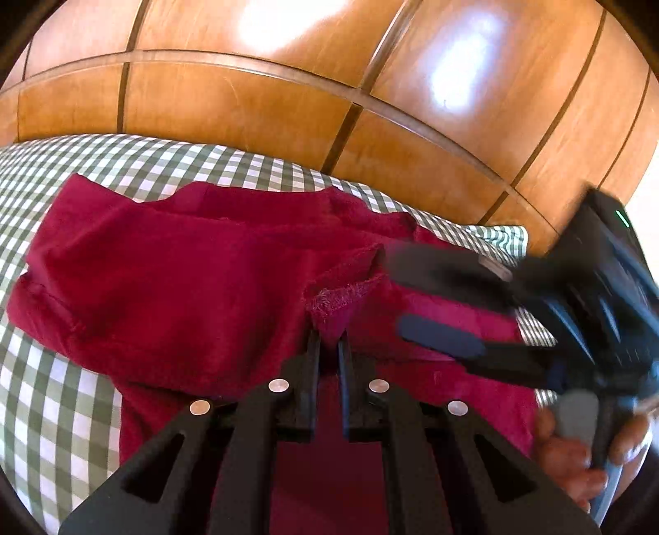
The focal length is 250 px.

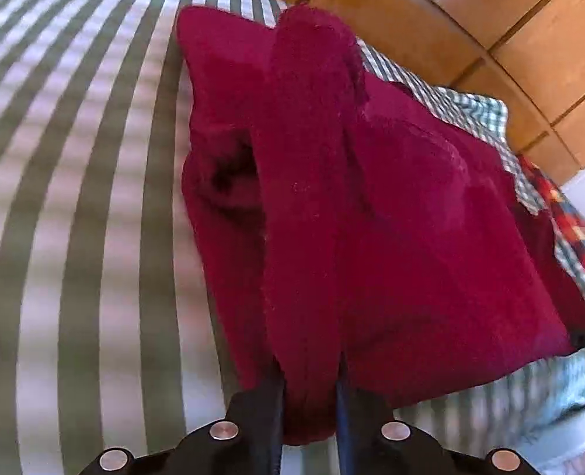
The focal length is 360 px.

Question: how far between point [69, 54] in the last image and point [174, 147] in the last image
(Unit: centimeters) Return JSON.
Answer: {"result_cm": 11.3}

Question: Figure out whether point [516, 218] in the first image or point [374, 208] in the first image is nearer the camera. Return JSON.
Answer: {"result": "point [374, 208] in the first image"}

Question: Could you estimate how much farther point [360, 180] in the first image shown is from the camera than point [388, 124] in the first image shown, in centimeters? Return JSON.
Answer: {"result_cm": 7.1}

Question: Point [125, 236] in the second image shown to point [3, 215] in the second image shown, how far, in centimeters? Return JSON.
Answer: {"result_cm": 5.4}

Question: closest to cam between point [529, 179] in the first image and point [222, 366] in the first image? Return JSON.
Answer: {"result": "point [222, 366] in the first image"}

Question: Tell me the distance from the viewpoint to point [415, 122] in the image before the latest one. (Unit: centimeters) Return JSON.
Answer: {"result_cm": 34.5}

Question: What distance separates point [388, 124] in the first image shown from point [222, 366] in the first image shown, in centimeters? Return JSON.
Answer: {"result_cm": 40.0}

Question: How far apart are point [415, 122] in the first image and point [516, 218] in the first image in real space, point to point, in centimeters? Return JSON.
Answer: {"result_cm": 39.2}

